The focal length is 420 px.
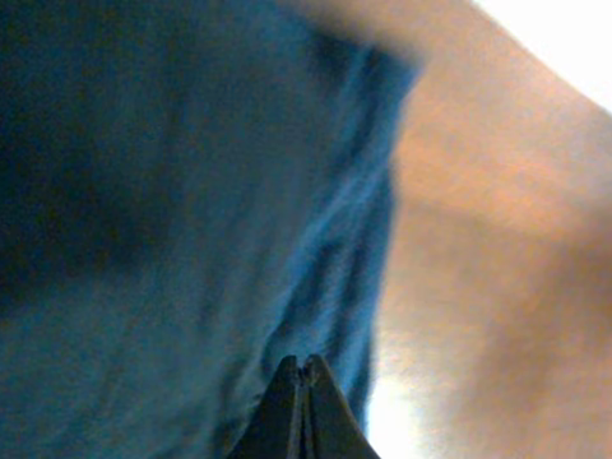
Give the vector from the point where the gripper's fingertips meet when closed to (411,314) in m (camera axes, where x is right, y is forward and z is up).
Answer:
(0.070, 0.178, -0.022)

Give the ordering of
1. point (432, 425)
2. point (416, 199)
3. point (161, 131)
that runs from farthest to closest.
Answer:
point (432, 425) → point (416, 199) → point (161, 131)

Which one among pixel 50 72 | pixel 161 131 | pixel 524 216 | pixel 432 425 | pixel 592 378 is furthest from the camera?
pixel 592 378

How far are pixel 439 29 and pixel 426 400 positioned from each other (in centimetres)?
25.1

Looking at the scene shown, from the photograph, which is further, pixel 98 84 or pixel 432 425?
pixel 432 425

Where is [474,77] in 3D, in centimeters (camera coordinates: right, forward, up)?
(12.0, 29.2, 10.8)

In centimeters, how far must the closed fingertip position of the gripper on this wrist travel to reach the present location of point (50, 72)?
13.1

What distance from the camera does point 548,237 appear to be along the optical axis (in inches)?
14.57

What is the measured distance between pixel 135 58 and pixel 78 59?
20 mm

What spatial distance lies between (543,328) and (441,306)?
15.6 centimetres

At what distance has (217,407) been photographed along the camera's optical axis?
0.189 m

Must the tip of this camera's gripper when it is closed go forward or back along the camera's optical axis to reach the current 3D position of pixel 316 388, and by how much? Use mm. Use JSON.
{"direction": "back", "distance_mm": 20}

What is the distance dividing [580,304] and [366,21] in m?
0.364

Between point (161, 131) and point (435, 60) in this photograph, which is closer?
point (161, 131)

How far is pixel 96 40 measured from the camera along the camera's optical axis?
5.79 inches

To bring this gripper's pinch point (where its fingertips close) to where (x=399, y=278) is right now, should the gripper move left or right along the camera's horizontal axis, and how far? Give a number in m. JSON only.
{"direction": "right", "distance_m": 0.060}

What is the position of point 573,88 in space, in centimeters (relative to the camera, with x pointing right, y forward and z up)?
(24.5, 37.5, 12.9)

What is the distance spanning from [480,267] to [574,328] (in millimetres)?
186

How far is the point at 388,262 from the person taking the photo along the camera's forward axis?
25.7cm

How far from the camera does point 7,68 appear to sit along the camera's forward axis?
134 millimetres

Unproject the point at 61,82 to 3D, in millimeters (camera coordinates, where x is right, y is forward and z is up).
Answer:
(-85, 143, 51)

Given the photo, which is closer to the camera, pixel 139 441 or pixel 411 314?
pixel 139 441

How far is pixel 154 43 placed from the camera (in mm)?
158

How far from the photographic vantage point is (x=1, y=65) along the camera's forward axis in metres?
0.133

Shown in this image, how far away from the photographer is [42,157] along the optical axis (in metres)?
0.143

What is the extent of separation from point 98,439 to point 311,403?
137 millimetres

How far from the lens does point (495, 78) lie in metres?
0.306
